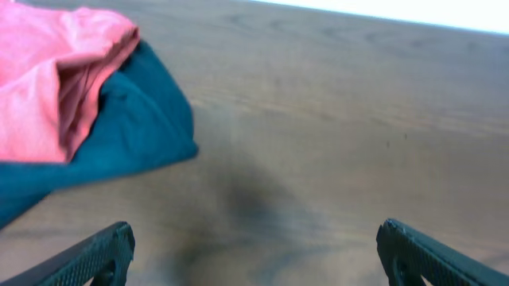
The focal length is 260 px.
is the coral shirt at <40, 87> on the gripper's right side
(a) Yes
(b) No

b

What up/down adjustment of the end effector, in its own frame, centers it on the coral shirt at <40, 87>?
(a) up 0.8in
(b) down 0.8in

a

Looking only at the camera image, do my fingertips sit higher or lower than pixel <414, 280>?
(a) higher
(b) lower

a

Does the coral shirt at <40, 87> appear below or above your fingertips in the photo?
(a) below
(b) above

b

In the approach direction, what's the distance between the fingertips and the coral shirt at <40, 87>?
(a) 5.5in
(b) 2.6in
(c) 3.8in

a

